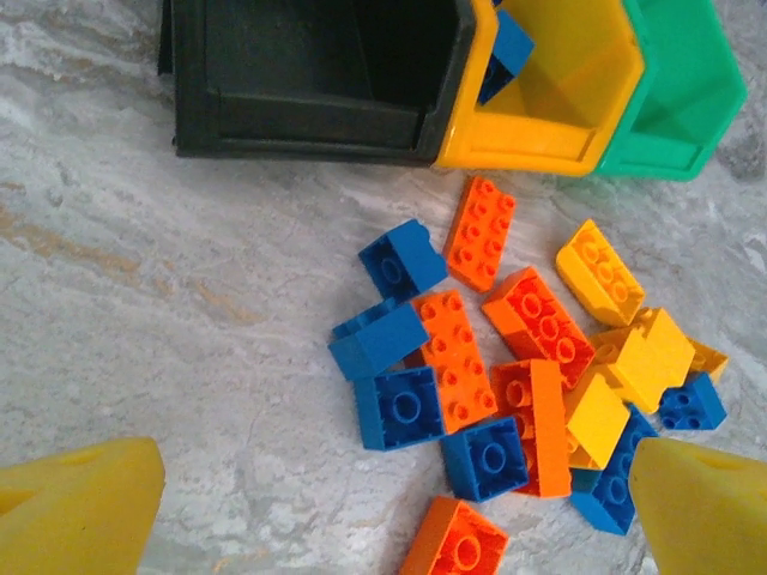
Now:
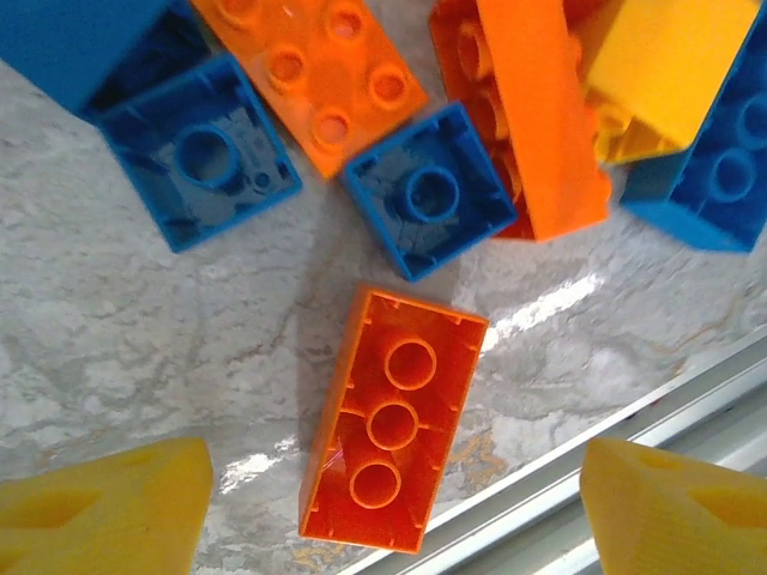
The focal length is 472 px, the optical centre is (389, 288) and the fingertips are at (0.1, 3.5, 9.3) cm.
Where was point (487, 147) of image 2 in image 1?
[520, 441]
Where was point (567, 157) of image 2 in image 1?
[557, 457]
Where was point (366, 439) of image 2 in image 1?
out of view
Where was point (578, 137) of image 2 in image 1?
[562, 449]
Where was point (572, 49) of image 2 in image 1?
[563, 408]
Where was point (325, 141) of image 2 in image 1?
[457, 417]
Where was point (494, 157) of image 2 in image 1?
[522, 447]
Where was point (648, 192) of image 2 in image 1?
[580, 487]
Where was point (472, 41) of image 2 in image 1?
[519, 389]
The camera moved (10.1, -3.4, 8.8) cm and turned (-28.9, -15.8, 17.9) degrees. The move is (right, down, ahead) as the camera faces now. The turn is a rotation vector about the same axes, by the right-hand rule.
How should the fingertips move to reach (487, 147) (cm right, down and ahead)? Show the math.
Same point in image 1: (520, 441)
Lens distortion: small
With the camera's turn undone = (520, 441) rotated by (28.9, 15.8, -17.9) degrees = (682, 126)
Disparity in x = 682 - 487 = 195 px
Pixels from centre = 682 - 389 = 293 px
Depth = (focal length * move right - pixels from centre * move ahead) / disparity = (472 * 10.1 - 293 * 8.8) / 195 = (4767.2 - 2578.4) / 195 = 2188.8 / 195 = 11.2 cm
Right of the camera = (x - centre x) * depth / focal length = (487 - 389) * 11.2 / 472 = 2.3 cm
Down from the camera = (y - centre y) * depth / focal length = (147 - 288) * 11.2 / 472 = -3.3 cm
Offset = (right, down, depth) - fingertips = (2.3, -3.3, 11.2) - (0.1, 3.5, 9.3) = (2.2, -6.8, 1.9) cm
If I closed now, would that point be between the fingertips? no
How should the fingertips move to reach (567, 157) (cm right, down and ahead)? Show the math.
Same point in image 1: (557, 457)
Lens distortion: small
With the camera's turn undone = (557, 457) rotated by (28.9, 15.8, -17.9) degrees = (731, 130)
Disparity in x = 731 - 567 = 164 px
Pixels from centre = 731 - 389 = 342 px
Depth = (focal length * move right - pixels from centre * move ahead) / disparity = (472 * 10.1 - 342 * 8.8) / 164 = (4767.2 - 3009.6) / 164 = 1757.6 / 164 = 10.7 cm
Right of the camera = (x - centre x) * depth / focal length = (567 - 389) * 10.7 / 472 = 4.0 cm
Down from the camera = (y - centre y) * depth / focal length = (157 - 288) * 10.7 / 472 = -3.0 cm
Offset = (right, down, depth) - fingertips = (4.0, -3.0, 10.7) - (0.1, 3.5, 9.3) = (3.9, -6.5, 1.4) cm
If I closed now, would that point be between the fingertips? no
